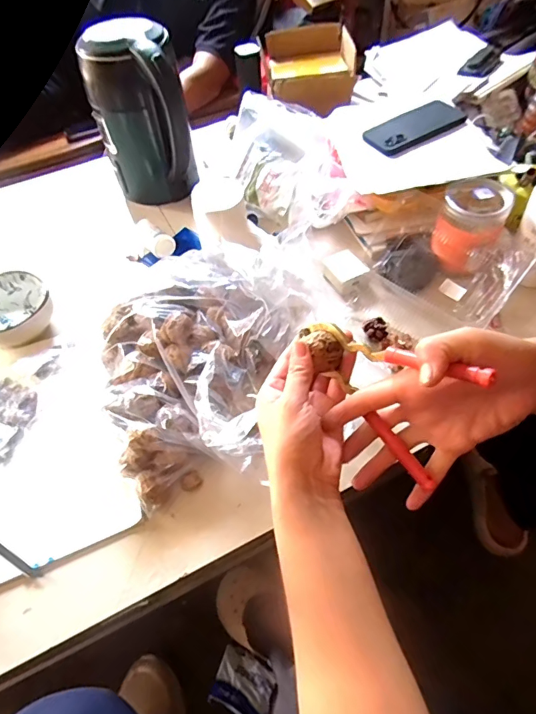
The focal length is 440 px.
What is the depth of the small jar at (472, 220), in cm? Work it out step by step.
Edges: (490, 178), (448, 272)
True size ~ 14.1 cm
Size in pixels = sqrt((490 - 448)**2 + (272 - 178)**2) = 103 px
Distance = focal length * true size / size in pixels = 440 * 14.1 / 103 = 60.2 cm
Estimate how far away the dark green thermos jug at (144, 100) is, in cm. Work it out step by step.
Edges: (116, 17), (163, 205)
True size ~ 29.7 cm
Size in pixels = sqrt((163 - 116)**2 + (205 - 17)**2) = 194 px
Distance = focal length * true size / size in pixels = 440 * 29.7 / 194 = 67.4 cm
